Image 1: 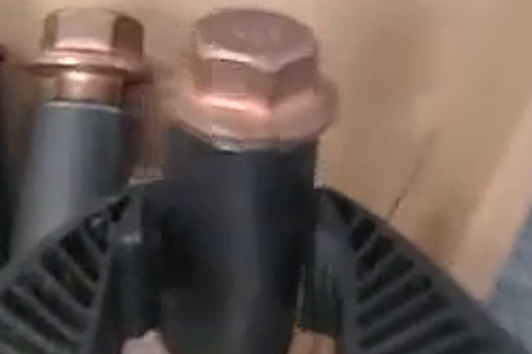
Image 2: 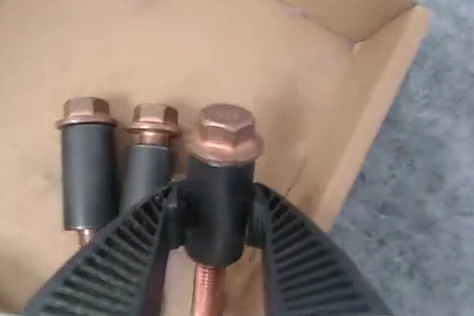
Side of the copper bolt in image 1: left.
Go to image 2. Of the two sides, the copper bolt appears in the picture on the left.
